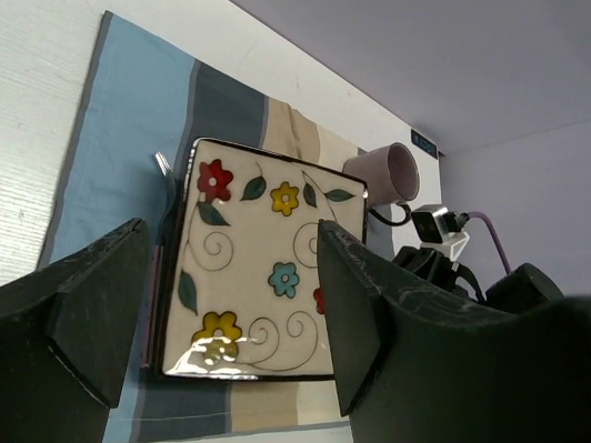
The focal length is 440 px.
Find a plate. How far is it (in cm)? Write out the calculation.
Location: (247, 306)
Opposite edges: (248, 378), (282, 156)
Size in pixels = √((282 - 248)² + (378 - 156)²) = 225 px
Real size ≈ 20.9 cm
Depth = focal length × real size / size in pixels = 440 × 20.9 / 225 = 40.9 cm
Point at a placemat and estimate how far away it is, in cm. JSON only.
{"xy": [152, 99], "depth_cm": 47.7}
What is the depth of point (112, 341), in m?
0.111
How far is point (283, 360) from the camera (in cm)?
41.5
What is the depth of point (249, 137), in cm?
55.7
